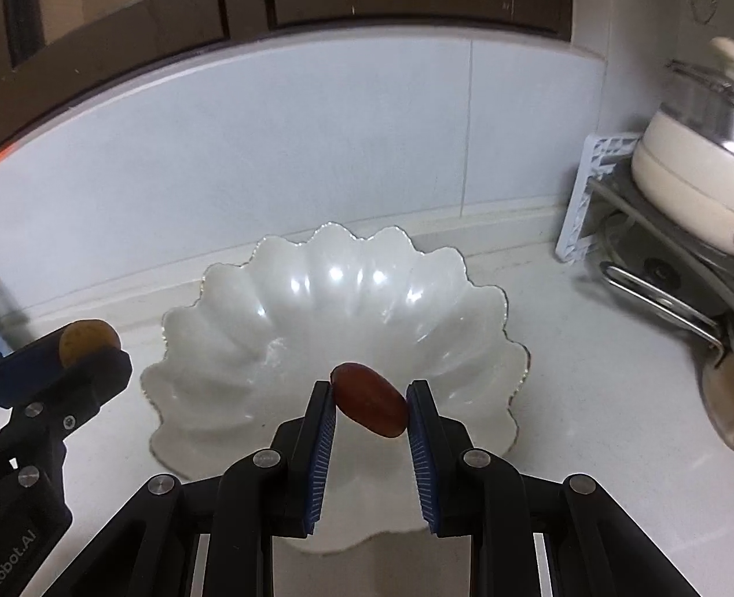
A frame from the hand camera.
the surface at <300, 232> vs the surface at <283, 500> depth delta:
29 centimetres.
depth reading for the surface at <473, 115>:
31 centimetres.
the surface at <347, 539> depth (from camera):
16 centimetres.
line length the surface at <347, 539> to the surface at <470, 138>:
36 centimetres.
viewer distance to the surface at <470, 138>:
33 centimetres.
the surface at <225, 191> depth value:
31 centimetres.
